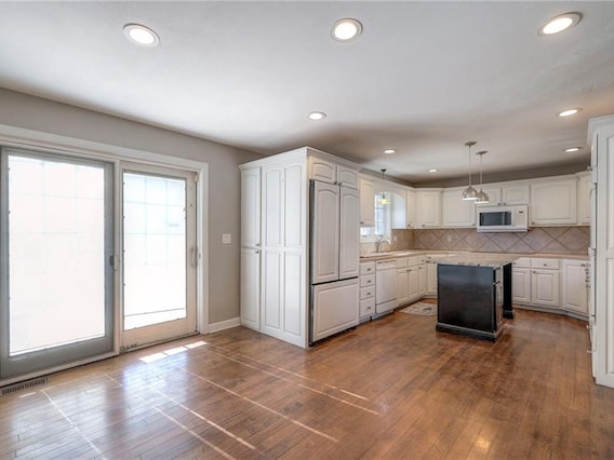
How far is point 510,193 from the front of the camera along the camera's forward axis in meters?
5.54

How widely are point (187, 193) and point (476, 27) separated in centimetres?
337

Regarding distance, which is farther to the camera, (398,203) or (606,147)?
(398,203)

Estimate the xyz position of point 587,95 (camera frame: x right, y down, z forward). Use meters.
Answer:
(2.45, -1.17, 2.63)

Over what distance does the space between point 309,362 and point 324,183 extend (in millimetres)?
2038

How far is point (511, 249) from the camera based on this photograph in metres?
5.81

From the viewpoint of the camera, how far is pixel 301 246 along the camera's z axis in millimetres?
3597

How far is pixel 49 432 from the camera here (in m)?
2.03

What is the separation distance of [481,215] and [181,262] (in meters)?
5.38

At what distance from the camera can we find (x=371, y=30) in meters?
1.79

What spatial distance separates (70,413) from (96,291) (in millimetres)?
1256

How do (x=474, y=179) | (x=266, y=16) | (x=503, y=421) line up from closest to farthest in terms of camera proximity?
(x=266, y=16) < (x=503, y=421) < (x=474, y=179)

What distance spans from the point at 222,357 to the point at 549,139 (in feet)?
15.7

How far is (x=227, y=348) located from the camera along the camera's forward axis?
11.5 ft

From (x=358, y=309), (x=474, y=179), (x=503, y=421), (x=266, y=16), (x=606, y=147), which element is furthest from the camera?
(x=474, y=179)

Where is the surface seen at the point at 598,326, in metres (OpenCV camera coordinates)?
(2.53, 0.84, 2.61)

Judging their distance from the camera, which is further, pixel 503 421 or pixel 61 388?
pixel 61 388

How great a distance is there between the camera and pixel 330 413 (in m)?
2.21

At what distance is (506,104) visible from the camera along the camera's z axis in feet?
9.17

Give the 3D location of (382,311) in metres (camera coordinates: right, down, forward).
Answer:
(1.21, 1.31, 4.86)

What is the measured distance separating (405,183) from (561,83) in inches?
186

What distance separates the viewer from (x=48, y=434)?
6.60ft
